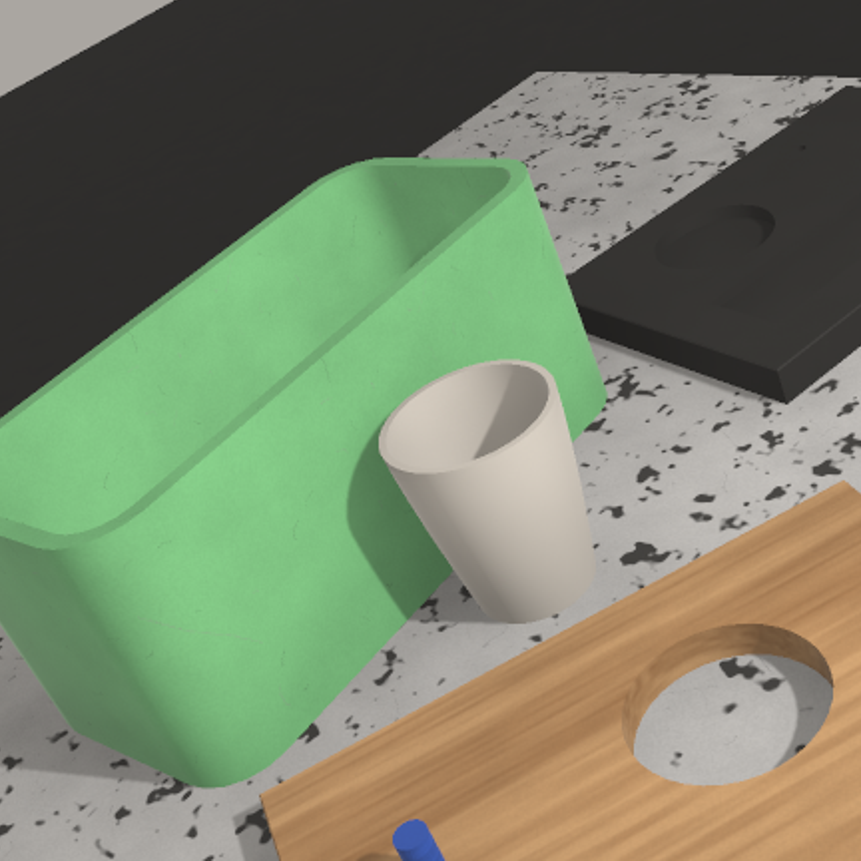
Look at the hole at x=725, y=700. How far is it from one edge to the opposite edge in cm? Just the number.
5
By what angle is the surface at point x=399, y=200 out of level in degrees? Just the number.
90
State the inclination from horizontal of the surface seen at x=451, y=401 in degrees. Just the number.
86
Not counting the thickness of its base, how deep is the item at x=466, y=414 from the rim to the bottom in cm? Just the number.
5
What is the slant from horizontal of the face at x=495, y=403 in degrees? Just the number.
84
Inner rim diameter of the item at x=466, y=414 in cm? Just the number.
4
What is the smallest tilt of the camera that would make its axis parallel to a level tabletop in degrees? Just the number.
30
